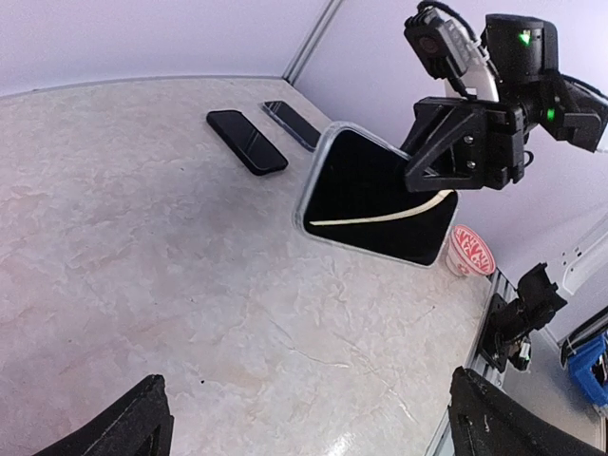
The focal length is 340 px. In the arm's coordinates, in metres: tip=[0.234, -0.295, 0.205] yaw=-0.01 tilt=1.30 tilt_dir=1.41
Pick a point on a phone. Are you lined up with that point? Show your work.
Phone: at (262, 159)
Where the gripper would land, going straight down: (192, 454)
Offset right in the image ≈ 0.022 m
Offset up in the image ≈ 0.405 m
Image right, in the arm's axes = (cos(yaw), sin(yaw)) = (cos(-0.01), sin(-0.01)) = (1.000, -0.010)
Image up, in the arm's axes = (-sin(yaw), cos(yaw)) = (0.010, 1.000)
Move = offset right * image right + offset up * image up = 0.022 * (1.000, -0.010) + 0.405 * (0.010, 1.000) = (0.026, 0.405) m
Target = tip + move = (0.234, -0.295) + (0.026, 0.405) = (0.260, 0.110) m
Length of the move = sqrt(0.026^2 + 0.405^2) = 0.406 m
Lined up (within 0.02 m)? 0.406 >= 0.02, so no
